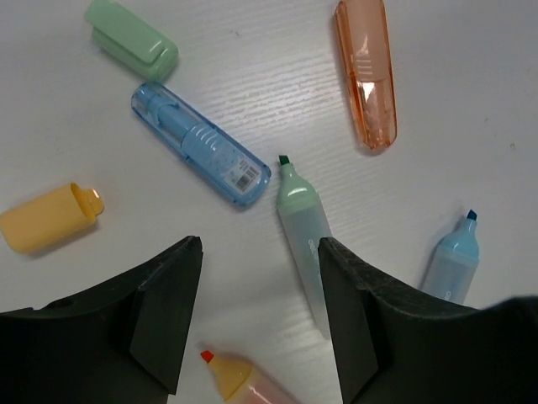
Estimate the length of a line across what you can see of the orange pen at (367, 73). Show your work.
True size ≈ 2.5 cm
Edge pixels: (345, 77), (392, 70)
Size in the image = √((392 - 345)² + (77 - 70)²) = 48 px
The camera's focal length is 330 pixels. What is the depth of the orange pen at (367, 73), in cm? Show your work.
Distance = focal length · true size / size in the image = 330 · 2.5 / 48 = 17.2 cm
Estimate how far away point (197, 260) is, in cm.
14.5
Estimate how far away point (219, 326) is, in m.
0.182
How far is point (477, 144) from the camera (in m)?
0.195
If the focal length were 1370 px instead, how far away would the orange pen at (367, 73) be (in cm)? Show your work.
Distance = focal length · true size / size in the image = 1370 · 2.5 / 48 = 71.4 cm
